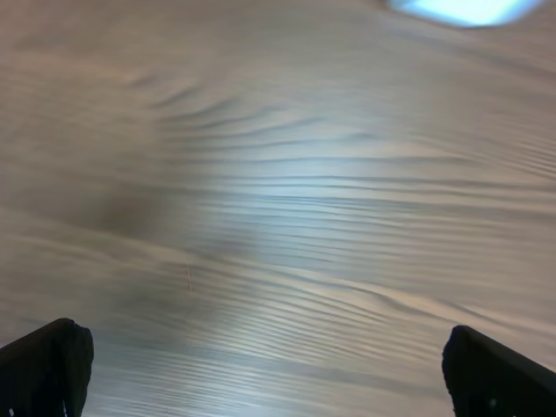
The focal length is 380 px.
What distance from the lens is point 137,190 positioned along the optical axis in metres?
0.278

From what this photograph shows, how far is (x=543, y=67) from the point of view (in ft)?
1.101

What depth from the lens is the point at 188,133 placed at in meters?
0.284

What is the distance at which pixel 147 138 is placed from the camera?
27.9cm

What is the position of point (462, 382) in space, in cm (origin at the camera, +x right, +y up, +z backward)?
(4.3, -4.1, -8.9)

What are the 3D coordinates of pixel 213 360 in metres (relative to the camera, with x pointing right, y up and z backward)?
(-0.050, -0.118, -0.289)

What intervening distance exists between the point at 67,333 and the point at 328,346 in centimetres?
24.8

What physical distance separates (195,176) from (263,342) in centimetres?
14.0

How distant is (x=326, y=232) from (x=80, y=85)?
21.7 cm

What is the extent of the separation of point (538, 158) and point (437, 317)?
0.166 metres

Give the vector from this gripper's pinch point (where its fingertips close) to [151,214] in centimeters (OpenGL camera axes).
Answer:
(-9.1, 2.9, -18.5)

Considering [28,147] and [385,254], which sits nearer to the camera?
[28,147]

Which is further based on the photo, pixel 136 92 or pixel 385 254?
pixel 385 254

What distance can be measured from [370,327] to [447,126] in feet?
0.587

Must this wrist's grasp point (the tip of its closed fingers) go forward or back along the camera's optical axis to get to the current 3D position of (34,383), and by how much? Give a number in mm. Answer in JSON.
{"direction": "back", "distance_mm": 20}

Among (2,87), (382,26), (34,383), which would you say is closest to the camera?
(34,383)

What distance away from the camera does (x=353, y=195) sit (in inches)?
12.08

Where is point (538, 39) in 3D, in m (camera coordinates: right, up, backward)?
(0.226, 0.147, -0.334)

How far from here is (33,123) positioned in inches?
10.43

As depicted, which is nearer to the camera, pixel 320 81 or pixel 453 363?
pixel 453 363

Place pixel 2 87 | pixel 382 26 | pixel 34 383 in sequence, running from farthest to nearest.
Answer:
pixel 382 26, pixel 2 87, pixel 34 383

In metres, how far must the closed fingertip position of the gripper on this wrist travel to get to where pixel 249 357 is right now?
0.216

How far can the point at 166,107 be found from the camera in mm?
281

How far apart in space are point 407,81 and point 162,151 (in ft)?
0.674

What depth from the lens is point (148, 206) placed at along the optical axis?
0.279 m

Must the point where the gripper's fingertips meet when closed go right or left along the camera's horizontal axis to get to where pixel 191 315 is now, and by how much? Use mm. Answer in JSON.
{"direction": "left", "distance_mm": 62}

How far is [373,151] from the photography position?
1.015ft
